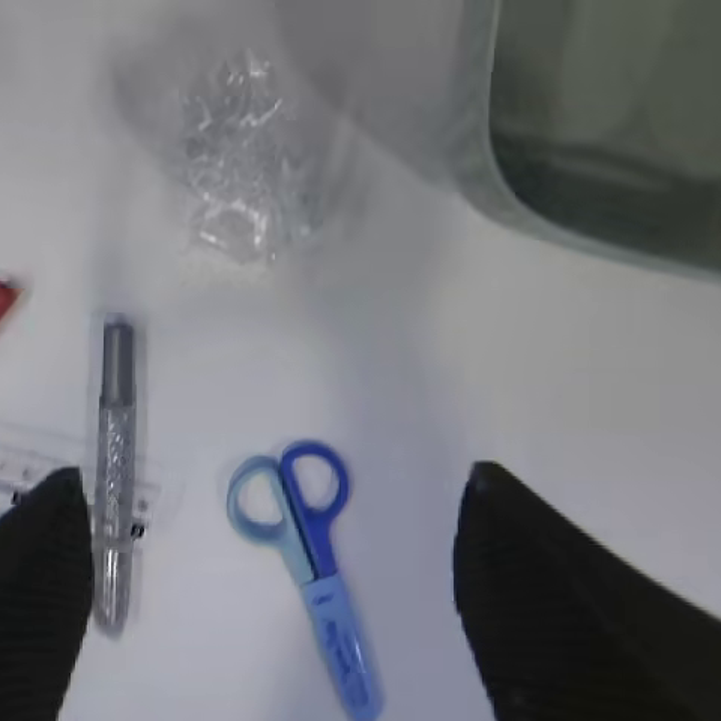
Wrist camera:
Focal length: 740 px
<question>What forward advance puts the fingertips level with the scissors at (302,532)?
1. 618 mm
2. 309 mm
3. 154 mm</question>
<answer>3</answer>
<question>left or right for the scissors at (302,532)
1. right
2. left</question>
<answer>1</answer>
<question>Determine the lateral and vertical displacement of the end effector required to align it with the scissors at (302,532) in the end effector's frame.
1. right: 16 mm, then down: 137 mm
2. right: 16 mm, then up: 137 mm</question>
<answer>1</answer>
